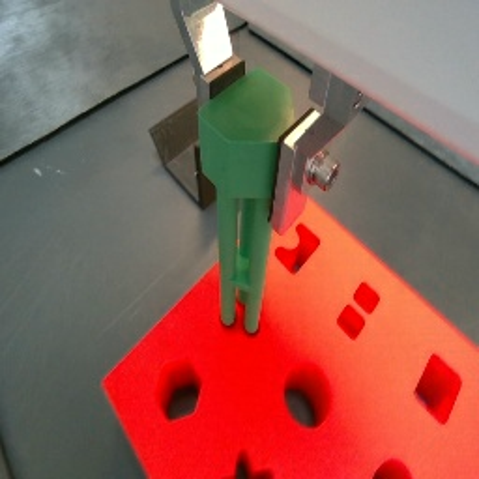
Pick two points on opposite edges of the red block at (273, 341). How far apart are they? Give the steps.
Real span ≈ 26.4 cm
Edge pixels: (141, 341), (468, 341)
Apparent span = 468 − 141 = 327 px
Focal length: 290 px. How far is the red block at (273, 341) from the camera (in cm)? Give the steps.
Depth = focal length × real span / apparent span = 290 × 26.4 / 327 = 23.4 cm
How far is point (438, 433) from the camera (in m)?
0.204
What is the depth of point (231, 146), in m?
0.121
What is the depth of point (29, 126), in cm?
40.6
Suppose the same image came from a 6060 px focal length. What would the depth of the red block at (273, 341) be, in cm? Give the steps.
Depth = focal length × real span / apparent span = 6060 × 26.4 / 327 = 489.2 cm
